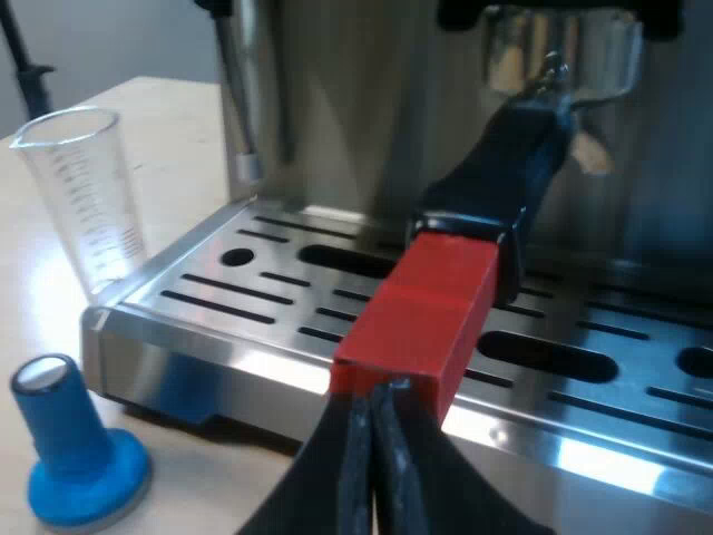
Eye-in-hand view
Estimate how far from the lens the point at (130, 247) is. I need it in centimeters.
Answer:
Depth: 41 centimeters.
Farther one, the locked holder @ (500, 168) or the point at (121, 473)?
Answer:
The point at (121, 473) is deeper.
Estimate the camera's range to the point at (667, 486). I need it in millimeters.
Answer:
Somewhere near 220 millimeters.
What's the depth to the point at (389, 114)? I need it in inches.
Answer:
The camera is 13 inches from the point at (389, 114).
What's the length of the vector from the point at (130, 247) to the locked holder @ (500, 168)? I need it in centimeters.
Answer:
About 29 centimeters.
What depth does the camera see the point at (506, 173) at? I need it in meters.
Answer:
0.19 meters, roughly.
